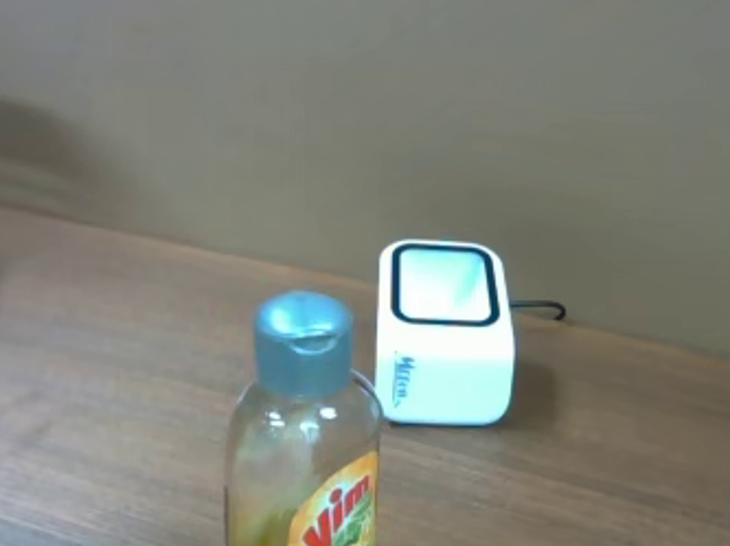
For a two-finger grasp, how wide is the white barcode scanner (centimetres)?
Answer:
8.6 centimetres
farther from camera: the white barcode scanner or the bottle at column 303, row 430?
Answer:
the white barcode scanner
